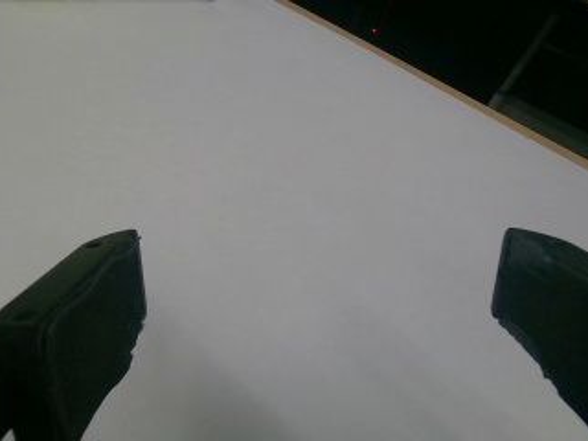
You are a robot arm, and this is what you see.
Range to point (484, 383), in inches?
Around 6 in
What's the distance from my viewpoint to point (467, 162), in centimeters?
Around 30 cm
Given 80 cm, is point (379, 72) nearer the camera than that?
Yes
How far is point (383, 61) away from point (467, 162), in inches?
Around 7 in
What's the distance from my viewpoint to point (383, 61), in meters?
Around 0.43 m
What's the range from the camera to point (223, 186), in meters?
Around 0.20 m
